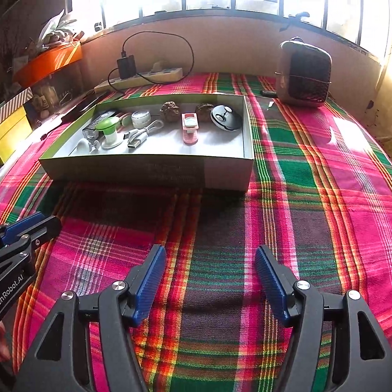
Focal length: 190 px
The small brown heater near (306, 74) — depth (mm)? Approx. 236 mm
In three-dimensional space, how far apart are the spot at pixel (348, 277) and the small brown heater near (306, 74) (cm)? Approx. 32.6 cm
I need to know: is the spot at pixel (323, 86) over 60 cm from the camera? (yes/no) No
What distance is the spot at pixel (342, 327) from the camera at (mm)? Approx. 43 mm
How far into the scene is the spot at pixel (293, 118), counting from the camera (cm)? Approx. 25.4 cm
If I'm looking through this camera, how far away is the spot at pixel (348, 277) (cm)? Approx. 9.5 cm
